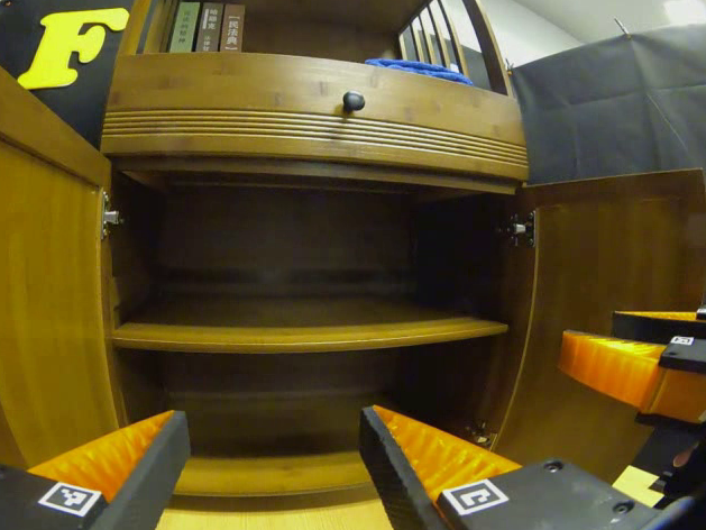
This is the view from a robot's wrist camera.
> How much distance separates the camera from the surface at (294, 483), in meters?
0.469
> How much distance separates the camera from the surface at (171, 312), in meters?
0.485
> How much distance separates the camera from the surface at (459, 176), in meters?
0.445
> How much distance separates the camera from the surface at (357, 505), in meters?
0.500
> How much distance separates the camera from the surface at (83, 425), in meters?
0.209
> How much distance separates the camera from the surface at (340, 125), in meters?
0.385
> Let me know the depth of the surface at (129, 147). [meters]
0.307
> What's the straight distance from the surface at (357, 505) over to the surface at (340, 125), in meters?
0.671
